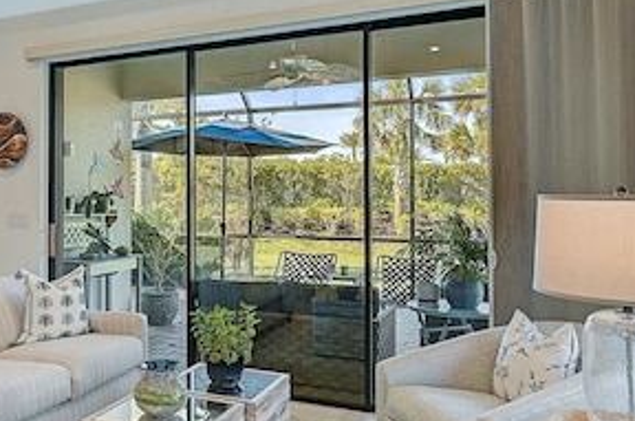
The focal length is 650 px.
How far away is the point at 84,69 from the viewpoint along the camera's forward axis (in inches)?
197

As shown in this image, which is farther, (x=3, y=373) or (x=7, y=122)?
(x=7, y=122)

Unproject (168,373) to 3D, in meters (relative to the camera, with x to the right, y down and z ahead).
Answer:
(-0.60, 0.65, 2.56)

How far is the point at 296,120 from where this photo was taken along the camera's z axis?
455cm

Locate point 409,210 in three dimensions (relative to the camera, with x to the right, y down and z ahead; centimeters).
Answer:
(53, 0, 433)

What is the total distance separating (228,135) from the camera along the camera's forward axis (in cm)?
470

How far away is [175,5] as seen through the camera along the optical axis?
4.52 m

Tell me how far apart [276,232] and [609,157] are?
6.55 ft

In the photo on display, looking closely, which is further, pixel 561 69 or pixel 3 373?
pixel 561 69

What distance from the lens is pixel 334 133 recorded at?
4464 mm

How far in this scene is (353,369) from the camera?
4.40m

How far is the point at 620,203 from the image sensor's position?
200 centimetres

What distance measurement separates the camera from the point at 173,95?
15.8 feet

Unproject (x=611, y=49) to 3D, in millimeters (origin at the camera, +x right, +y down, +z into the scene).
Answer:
(1443, -829, 3721)

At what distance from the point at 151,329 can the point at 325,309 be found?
1.45 meters

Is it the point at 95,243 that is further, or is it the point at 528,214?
the point at 95,243

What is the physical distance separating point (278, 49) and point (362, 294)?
1.76 meters

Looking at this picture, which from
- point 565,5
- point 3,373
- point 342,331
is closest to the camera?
point 3,373

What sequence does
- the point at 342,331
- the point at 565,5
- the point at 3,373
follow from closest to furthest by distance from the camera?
the point at 3,373 → the point at 565,5 → the point at 342,331

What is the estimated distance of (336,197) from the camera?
14.6 ft

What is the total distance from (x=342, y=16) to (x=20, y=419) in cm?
297

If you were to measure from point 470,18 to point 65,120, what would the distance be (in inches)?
122

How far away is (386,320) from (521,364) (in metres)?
1.36
